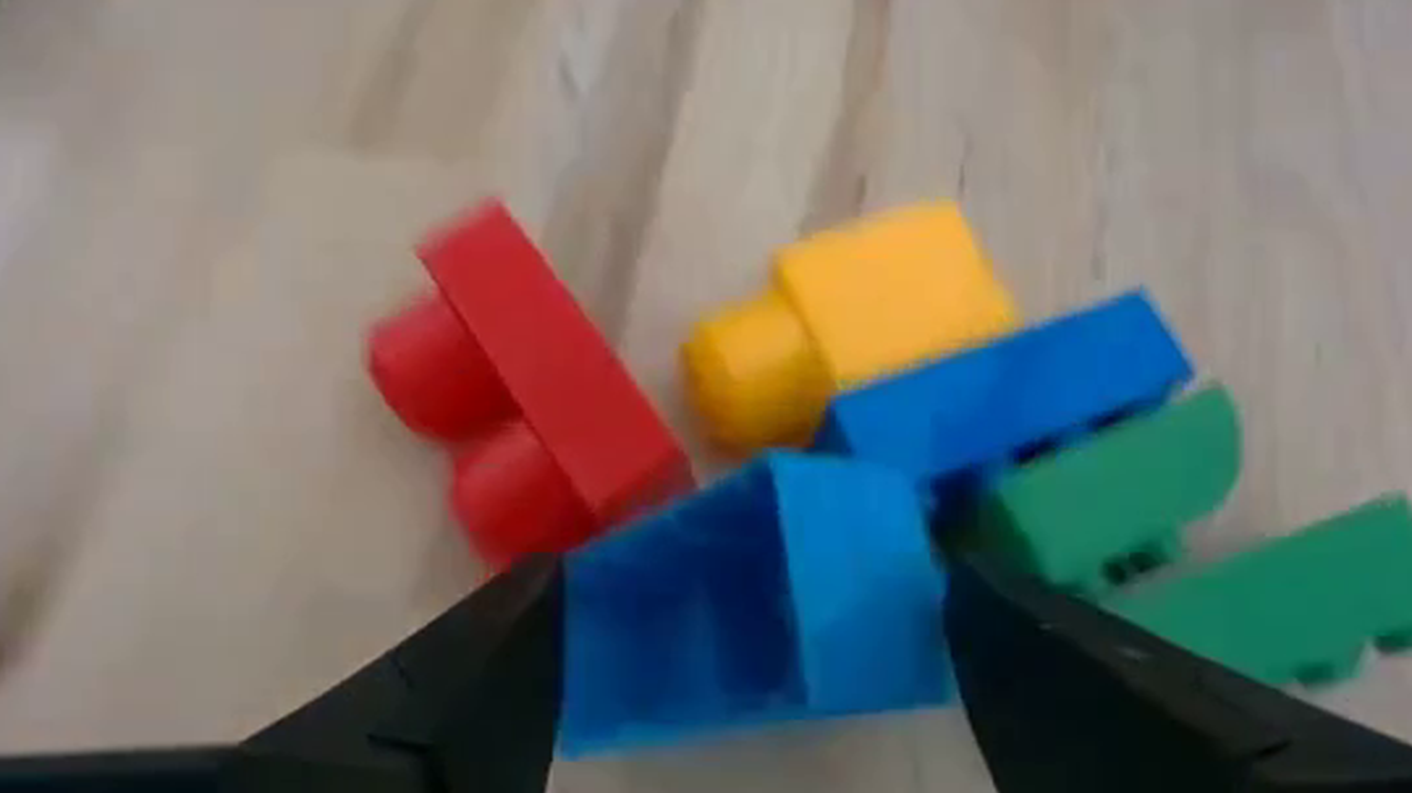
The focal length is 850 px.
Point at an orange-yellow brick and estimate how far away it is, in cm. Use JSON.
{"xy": [884, 294], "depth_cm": 15.5}
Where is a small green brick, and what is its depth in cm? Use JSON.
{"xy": [1345, 584], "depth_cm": 13.4}
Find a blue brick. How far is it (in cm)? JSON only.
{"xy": [802, 543], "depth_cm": 10.7}
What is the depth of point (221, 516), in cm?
16.5
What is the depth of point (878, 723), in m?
0.154
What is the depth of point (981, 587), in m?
0.095
